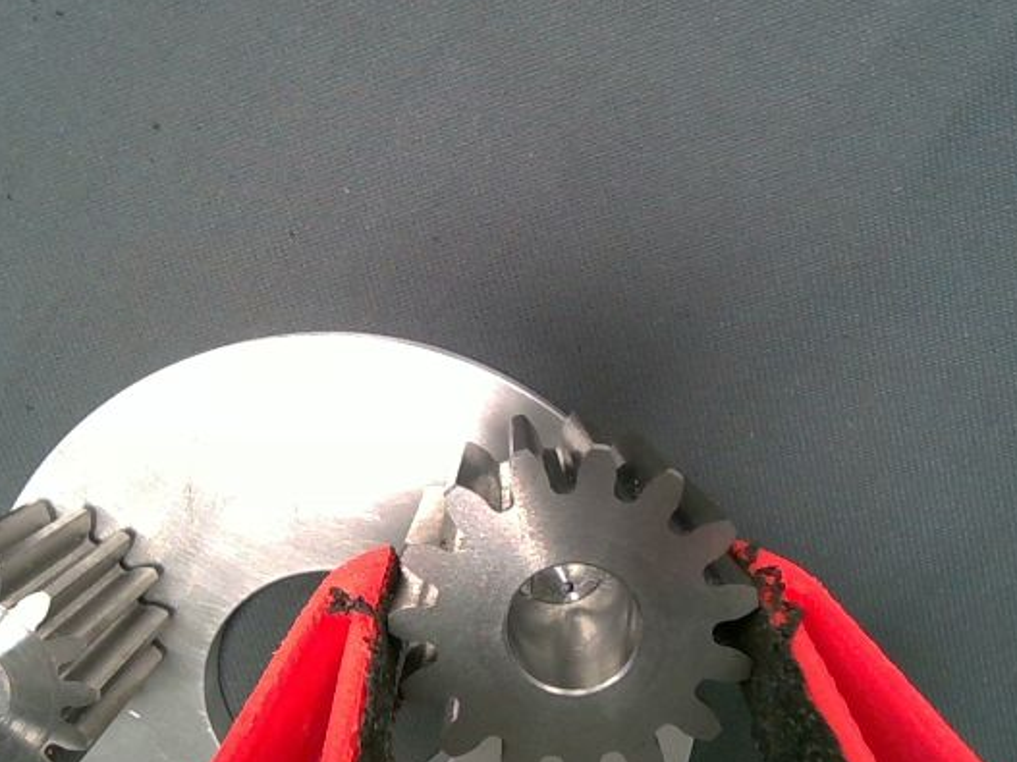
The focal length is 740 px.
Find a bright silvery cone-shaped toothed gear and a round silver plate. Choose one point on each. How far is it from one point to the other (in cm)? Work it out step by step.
Bright silvery cone-shaped toothed gear: at (562, 610), depth ≈ 9.2 cm
Round silver plate: at (259, 462), depth ≈ 13.2 cm
Offset in the image plane ≈ 5.2 cm
Depth offset = 13.2 - 9.2 = 4.0 cm
Straight-line distance = sqrt(offset in the image plane^2 + depth offset^2) = sqrt(5.2^2 + 4.0^2) = 6.6 cm
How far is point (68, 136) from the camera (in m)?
0.130
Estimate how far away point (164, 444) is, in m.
0.131
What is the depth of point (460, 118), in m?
0.131
